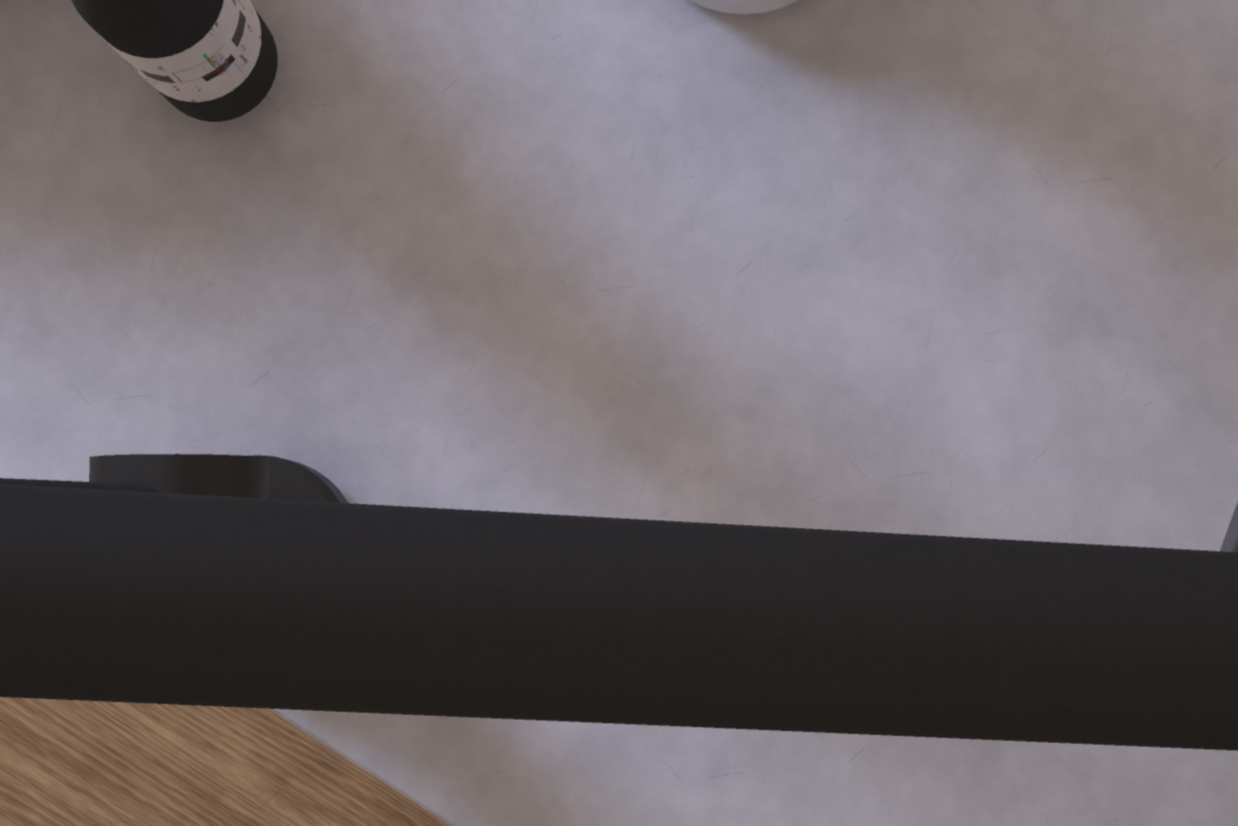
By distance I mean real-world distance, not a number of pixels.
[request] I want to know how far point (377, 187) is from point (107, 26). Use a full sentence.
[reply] The 3D distance between point (377, 187) and point (107, 26) comes to 174 mm.
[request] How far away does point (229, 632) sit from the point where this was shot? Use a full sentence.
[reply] The camera sees point (229, 632) at a depth of 417 mm.
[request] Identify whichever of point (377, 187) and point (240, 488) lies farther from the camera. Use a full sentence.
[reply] Ranking point (377, 187) and point (240, 488) by depth, the farther comes out as point (377, 187).
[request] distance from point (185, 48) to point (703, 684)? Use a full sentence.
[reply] The estimated distance from point (703, 684) to point (185, 48) is 434 mm.
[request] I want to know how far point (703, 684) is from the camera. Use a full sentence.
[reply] The camera depth at point (703, 684) is 431 mm.
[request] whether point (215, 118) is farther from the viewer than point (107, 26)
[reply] yes
